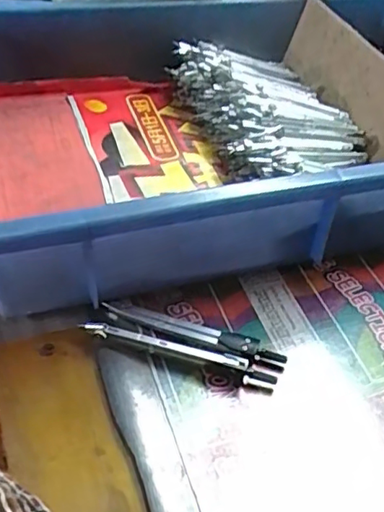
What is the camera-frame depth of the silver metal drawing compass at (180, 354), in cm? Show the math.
Edges: (88, 322), (277, 383)
Actual span across the view ≈ 11.4 cm
Span in the image = √((277 - 88)² + (383 - 322)²) = 199 px
Focal length ≈ 570 px
Distance from the camera = focal length × actual span / span in the image = 570 × 11.4 / 199 = 32.7 cm
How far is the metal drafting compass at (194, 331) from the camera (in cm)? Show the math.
Edges: (104, 309), (287, 357)
Actual span across the view ≈ 11.4 cm
Span in the image = √((287 - 104)² + (357 - 309)²) = 189 px
Distance from the camera = focal length × actual span / span in the image = 570 × 11.4 / 189 = 34.4 cm
